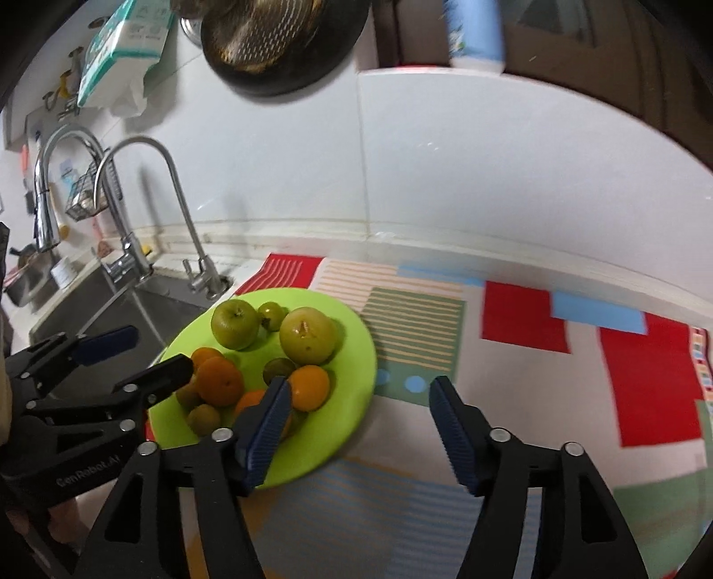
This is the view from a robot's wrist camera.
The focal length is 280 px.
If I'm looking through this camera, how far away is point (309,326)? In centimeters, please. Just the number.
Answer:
21.1
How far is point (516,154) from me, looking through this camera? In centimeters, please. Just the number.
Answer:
21.5
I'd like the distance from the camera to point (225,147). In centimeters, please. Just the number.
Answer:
31.8
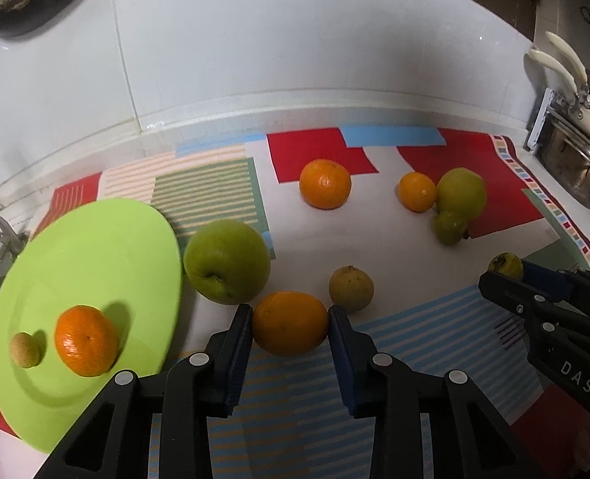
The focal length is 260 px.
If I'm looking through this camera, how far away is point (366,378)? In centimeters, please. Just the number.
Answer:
7.1
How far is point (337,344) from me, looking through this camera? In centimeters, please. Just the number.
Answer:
9.4
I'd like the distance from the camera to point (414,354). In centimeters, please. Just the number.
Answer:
12.8
